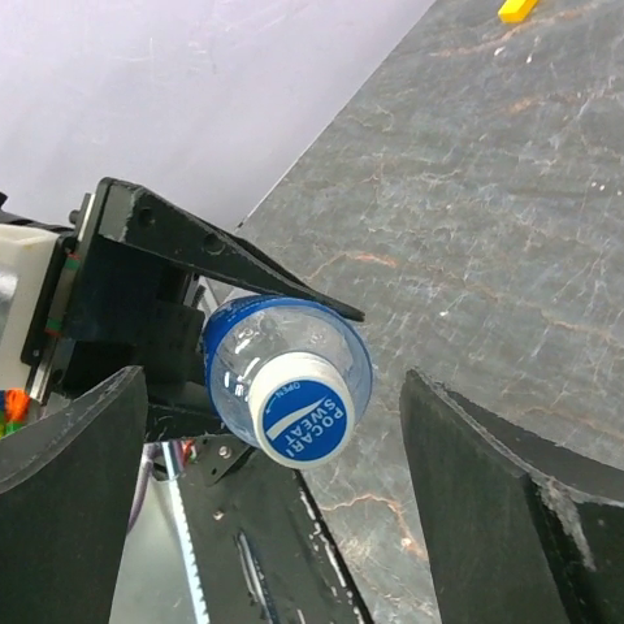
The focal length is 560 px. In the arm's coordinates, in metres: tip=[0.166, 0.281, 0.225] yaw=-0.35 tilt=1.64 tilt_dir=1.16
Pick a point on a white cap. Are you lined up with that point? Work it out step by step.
White cap: at (299, 397)
Going straight down, the gripper lands at: (308, 401)
Offset right in the picture ≈ -0.003 m
Offset up in the picture ≈ 0.002 m
Picture right, in the arm's axes = (cos(yaw), sin(yaw)) = (cos(-0.35), sin(-0.35)) = (0.939, -0.343)
Picture up, in the arm's axes = (-sin(yaw), cos(yaw)) = (0.343, 0.939)
Move = offset right × picture right + offset up × picture up = -0.003 × (0.939, -0.343) + 0.002 × (0.343, 0.939) = (-0.002, 0.003) m
New position = tip + move = (0.166, 0.281) + (-0.002, 0.003) = (0.164, 0.284) m
Length of the move = √((-0.002)² + 0.003²) = 0.004 m
Lined up (within 0.02 m)? 0.004 < 0.02, so yes
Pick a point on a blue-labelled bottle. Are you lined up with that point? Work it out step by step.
Blue-labelled bottle: at (287, 358)
Going straight down, the gripper lands at: (308, 401)
Offset right in the picture ≈ -0.007 m
Offset up in the picture ≈ 0.018 m
Picture right, in the arm's axes = (cos(yaw), sin(yaw)) = (cos(-0.35), sin(-0.35)) = (0.939, -0.343)
Picture up, in the arm's axes = (-sin(yaw), cos(yaw)) = (0.343, 0.939)
Move = offset right × picture right + offset up × picture up = -0.007 × (0.939, -0.343) + 0.018 × (0.343, 0.939) = (0.000, 0.019) m
New position = tip + move = (0.166, 0.281) + (0.000, 0.019) = (0.166, 0.300) m
Length of the move = √(0.000² + 0.019²) = 0.019 m
Lined up (within 0.02 m)? 0.019 < 0.02, so yes
